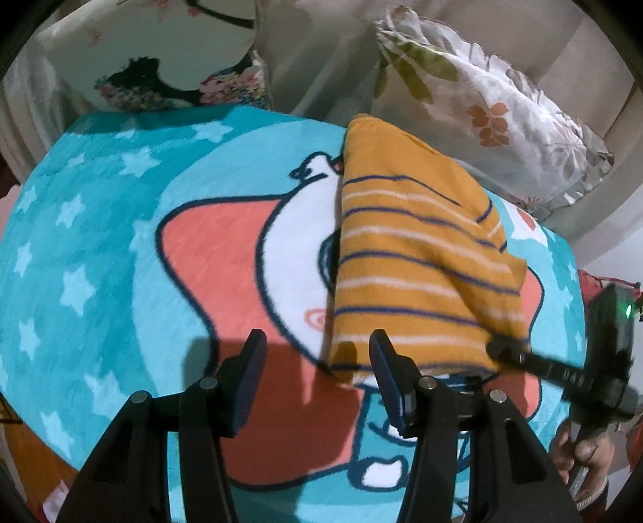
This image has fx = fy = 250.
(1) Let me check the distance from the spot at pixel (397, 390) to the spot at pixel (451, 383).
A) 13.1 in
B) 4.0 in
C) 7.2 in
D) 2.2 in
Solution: C
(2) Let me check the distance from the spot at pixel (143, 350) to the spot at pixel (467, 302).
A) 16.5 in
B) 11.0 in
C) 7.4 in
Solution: B
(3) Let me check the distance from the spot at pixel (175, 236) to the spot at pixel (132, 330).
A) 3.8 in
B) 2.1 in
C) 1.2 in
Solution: A
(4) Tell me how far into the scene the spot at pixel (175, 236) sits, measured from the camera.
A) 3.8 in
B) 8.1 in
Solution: B
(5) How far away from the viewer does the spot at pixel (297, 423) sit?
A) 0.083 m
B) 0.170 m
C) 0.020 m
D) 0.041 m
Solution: B
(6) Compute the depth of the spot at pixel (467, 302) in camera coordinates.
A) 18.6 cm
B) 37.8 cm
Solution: A
